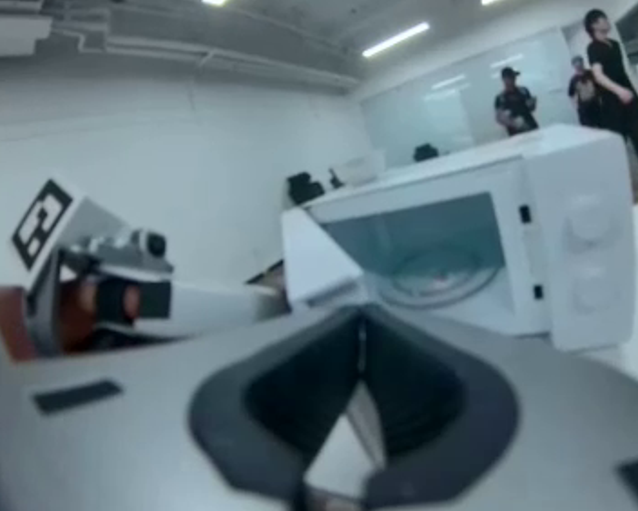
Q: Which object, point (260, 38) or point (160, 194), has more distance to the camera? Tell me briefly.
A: Point (260, 38), I'd say.
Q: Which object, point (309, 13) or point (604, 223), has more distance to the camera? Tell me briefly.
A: Point (309, 13), I'd say.
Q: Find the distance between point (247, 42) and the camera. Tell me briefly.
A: Around 10.0 ft.
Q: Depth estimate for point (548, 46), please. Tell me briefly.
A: Its depth is about 8.9 ft.
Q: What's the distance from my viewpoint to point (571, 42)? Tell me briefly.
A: About 8.0 ft.
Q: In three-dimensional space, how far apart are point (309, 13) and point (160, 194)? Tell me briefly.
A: Around 12.4 ft.
